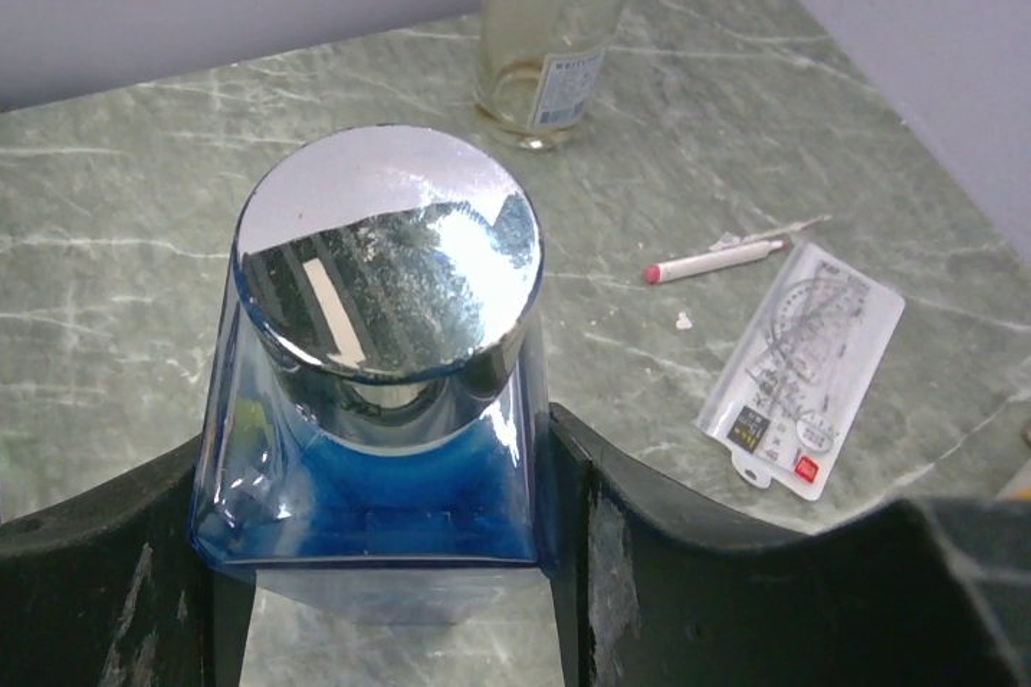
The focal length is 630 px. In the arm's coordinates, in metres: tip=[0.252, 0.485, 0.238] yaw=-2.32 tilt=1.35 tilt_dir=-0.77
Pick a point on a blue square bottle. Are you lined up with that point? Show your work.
Blue square bottle: pixel (380, 357)
Where the gripper would land if lowered straight down: (408, 417)
Gap right in the picture ≈ -0.004 m
Gap up in the picture ≈ -0.020 m, ignoring height (the point only appears above the landing spot because of the viewpoint)
Picture right, in the arm's axes = (cos(yaw), sin(yaw)) = (cos(-2.32), sin(-2.32)) = (-0.681, -0.732)
Picture up, in the arm's axes = (-sin(yaw), cos(yaw)) = (0.732, -0.681)
Move = gap right × picture right + gap up × picture up = -0.004 × (-0.681, -0.732) + (-0.020) × (0.732, -0.681) = (-0.012, 0.017) m
Goal = tip + move = (0.252, 0.485) + (-0.012, 0.017) = (0.240, 0.502) m
Length of the move = √((-0.012)² + 0.017²) = 0.021 m
Lined up (within 0.02 m)? 0.021 ≥ 0.02, so no
